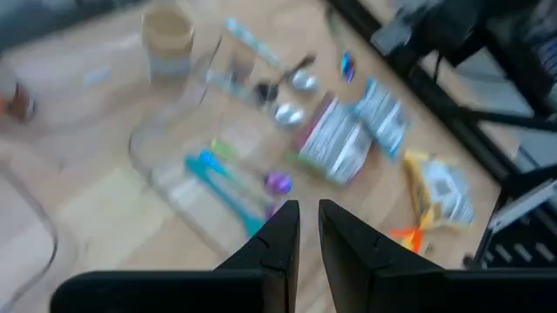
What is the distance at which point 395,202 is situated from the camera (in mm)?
493

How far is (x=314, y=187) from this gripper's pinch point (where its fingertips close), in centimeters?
34.0

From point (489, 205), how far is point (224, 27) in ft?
2.068

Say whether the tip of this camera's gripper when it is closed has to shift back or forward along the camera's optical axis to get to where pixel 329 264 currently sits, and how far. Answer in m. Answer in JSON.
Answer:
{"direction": "back", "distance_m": 0.020}

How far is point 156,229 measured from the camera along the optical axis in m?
0.348

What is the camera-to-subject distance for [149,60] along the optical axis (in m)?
0.345

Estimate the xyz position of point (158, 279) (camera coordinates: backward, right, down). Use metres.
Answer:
(-0.035, -0.015, 0.015)

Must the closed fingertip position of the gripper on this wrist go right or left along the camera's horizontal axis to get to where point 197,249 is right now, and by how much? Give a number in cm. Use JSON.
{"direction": "left", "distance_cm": 11.5}

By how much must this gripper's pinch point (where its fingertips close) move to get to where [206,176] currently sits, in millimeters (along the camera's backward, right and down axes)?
(-280, -112, 5)

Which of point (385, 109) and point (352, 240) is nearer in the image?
point (352, 240)

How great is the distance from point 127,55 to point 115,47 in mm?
19

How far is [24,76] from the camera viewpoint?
35.2 centimetres

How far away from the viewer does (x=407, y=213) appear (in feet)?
1.621

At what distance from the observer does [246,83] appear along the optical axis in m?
0.466

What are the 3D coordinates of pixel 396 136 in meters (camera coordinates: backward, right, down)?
(-0.480, 0.197, -0.039)

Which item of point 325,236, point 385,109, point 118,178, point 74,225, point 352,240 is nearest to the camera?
point 352,240

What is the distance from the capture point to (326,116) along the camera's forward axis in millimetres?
462

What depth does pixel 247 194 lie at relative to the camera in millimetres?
404

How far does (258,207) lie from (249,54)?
0.267 metres

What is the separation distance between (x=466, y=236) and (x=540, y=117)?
0.246m

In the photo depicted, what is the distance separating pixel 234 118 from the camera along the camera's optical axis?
1.436 feet

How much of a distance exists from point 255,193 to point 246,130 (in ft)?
0.327

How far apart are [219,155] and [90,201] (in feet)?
0.551

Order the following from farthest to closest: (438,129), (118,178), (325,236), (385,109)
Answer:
(438,129), (385,109), (118,178), (325,236)

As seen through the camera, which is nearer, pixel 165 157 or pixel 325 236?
pixel 325 236

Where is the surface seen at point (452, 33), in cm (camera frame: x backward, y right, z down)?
(-51.0, 31.3, -23.1)
